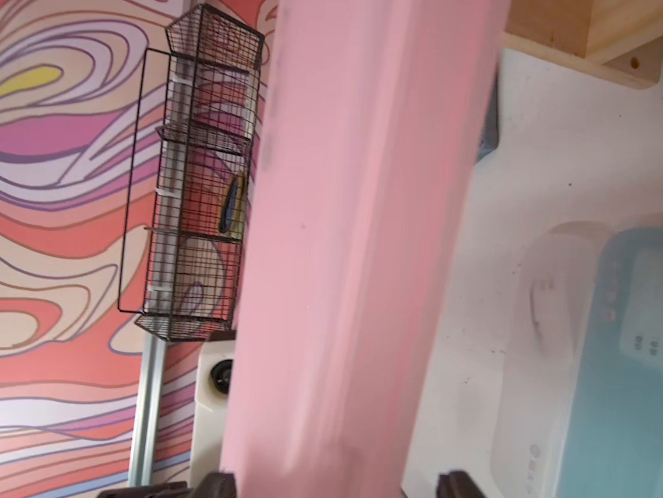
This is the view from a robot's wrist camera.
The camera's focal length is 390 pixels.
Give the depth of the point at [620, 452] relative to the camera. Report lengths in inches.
Maybe 9.6 in.
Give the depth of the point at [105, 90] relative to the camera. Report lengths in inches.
Maybe 23.5 in.
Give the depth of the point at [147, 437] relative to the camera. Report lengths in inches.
Maybe 23.2 in.
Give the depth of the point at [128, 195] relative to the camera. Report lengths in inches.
Maybe 23.5 in.
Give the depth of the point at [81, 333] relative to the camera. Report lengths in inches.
Maybe 22.9 in.
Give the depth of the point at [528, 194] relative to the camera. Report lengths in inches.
Maybe 15.1 in.
